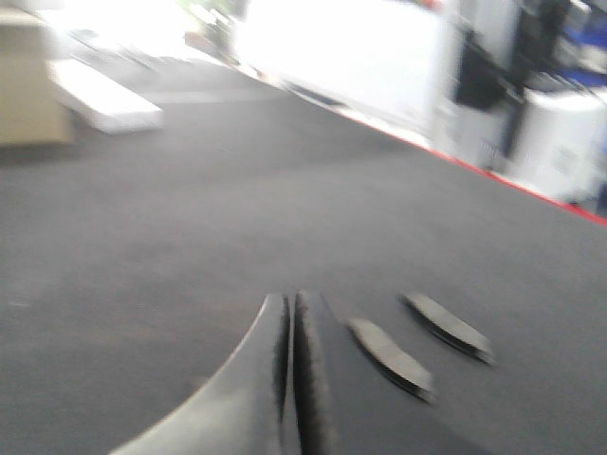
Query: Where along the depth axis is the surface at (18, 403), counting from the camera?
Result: 40.1 cm
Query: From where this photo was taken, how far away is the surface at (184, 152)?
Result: 100.6 cm
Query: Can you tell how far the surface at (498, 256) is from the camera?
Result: 69.9 cm
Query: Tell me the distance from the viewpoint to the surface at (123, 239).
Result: 65.8 cm
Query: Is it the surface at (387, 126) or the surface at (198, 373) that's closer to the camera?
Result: the surface at (198, 373)
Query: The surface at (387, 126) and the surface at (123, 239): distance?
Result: 87.3 cm
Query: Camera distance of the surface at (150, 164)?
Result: 92.6 cm
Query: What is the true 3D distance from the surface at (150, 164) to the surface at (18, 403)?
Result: 58.3 cm
